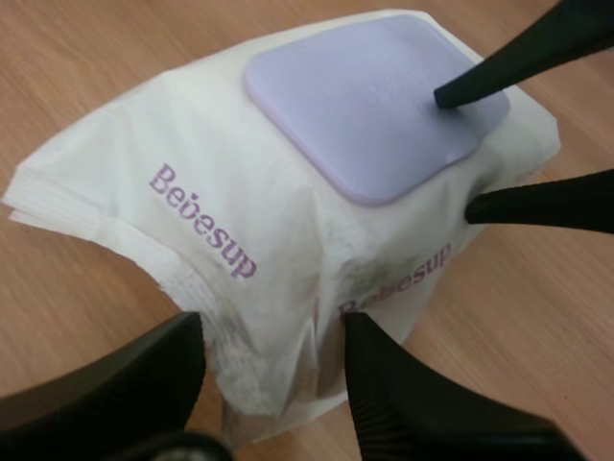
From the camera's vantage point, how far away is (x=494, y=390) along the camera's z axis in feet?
0.571

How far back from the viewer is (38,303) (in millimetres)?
136

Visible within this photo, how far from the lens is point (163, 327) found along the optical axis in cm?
11.2

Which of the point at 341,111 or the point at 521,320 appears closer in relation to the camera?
the point at 341,111

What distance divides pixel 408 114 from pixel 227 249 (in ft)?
0.254

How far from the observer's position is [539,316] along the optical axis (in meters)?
0.205

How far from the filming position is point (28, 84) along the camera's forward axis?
7.07 inches

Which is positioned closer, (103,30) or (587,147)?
(103,30)

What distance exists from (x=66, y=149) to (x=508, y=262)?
0.730 ft

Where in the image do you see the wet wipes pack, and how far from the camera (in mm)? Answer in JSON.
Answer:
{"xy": [192, 163], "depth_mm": 114}

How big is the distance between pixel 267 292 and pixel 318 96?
66 mm

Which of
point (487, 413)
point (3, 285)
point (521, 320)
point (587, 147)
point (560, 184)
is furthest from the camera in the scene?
point (587, 147)

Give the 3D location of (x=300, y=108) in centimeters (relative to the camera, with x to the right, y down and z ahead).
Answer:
(-0.4, -3.8, 11.8)

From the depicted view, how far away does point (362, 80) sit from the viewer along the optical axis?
0.133 m

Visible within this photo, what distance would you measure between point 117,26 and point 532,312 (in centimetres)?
29.0

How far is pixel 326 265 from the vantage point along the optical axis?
110mm

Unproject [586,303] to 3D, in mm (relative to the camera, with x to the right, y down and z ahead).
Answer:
(163, 44, 221)

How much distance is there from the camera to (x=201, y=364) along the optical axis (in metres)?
0.131
